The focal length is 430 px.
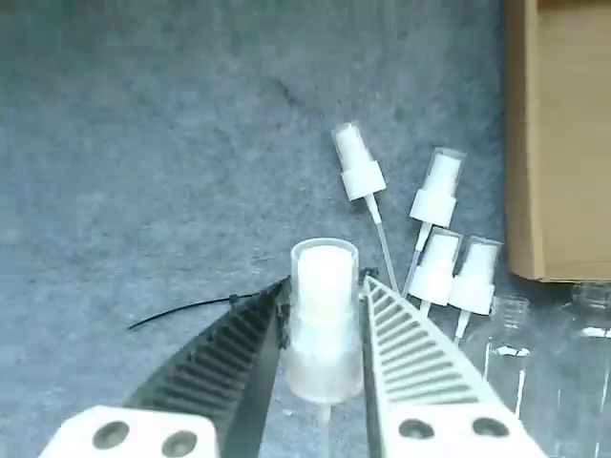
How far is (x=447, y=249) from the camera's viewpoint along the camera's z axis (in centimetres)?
24.0

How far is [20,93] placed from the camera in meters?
0.283

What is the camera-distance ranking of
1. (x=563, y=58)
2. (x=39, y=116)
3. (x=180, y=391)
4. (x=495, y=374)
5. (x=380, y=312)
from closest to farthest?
(x=180, y=391)
(x=380, y=312)
(x=563, y=58)
(x=495, y=374)
(x=39, y=116)

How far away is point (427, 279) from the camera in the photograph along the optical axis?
23.9 centimetres

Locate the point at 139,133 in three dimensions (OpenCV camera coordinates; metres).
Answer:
(-0.105, -0.061, 0.275)

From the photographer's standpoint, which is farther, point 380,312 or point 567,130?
point 567,130

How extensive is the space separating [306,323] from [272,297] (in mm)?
13

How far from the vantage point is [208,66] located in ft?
0.865

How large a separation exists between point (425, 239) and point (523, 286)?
0.064 m

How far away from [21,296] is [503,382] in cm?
31.8

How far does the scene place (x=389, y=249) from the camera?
259 mm

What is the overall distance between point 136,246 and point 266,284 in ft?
0.295

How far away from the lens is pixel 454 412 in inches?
2.98

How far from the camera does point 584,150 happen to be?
0.237 meters

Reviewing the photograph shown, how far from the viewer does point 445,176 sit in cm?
23.3

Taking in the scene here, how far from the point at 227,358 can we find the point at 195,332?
0.193m

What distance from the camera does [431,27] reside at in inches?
9.58

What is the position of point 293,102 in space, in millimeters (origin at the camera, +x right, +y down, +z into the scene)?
(-7, -75, 259)

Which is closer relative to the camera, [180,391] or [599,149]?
[180,391]

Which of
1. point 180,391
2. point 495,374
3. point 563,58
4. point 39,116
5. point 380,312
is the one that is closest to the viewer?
point 180,391

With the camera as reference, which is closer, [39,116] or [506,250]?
[506,250]

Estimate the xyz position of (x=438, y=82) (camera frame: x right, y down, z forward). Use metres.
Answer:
(0.076, -0.083, 0.246)

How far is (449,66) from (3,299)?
328 millimetres
